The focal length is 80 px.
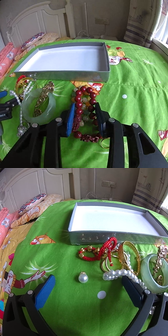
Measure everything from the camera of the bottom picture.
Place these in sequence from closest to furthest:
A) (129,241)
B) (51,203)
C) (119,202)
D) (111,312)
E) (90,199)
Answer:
1. (111,312)
2. (129,241)
3. (119,202)
4. (51,203)
5. (90,199)

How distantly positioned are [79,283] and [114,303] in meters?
0.059

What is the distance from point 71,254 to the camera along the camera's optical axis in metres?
0.141

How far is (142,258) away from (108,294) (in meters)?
0.099

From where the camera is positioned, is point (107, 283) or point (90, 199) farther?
point (90, 199)

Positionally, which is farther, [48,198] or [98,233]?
[48,198]

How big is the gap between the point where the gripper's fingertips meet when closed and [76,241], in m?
0.060

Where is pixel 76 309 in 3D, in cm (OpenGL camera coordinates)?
(-1.1, -7.8, -8.7)

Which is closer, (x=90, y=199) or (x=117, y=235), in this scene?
(x=117, y=235)

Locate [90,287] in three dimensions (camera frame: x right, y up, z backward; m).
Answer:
(0.009, -0.051, -0.106)

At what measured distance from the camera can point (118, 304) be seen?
0.086 meters

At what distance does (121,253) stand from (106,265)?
0.032 meters

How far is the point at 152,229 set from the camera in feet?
0.599

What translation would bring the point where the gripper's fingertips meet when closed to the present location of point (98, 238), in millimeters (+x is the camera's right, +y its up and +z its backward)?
(17, 61, -7)

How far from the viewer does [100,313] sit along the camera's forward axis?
0.082 metres

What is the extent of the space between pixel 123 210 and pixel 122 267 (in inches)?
9.29

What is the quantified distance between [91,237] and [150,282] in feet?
0.407

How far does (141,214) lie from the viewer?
9.28 inches

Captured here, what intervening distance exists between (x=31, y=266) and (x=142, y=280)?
0.657 ft

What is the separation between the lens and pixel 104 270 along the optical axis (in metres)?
0.119

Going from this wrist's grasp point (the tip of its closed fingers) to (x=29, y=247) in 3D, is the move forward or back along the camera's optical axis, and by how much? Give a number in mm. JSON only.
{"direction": "forward", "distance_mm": 29}

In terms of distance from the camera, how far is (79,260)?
0.439 ft

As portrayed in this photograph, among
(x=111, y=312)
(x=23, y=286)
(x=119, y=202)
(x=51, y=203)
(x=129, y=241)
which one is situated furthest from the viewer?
(x=51, y=203)

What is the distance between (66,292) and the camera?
10.3 centimetres

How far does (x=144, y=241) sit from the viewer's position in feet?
0.458

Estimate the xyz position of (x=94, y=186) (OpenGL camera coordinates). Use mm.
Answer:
(111, 743, -677)

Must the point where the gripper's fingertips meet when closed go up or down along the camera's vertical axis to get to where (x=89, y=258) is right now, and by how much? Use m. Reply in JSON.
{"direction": "up", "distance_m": 0.026}
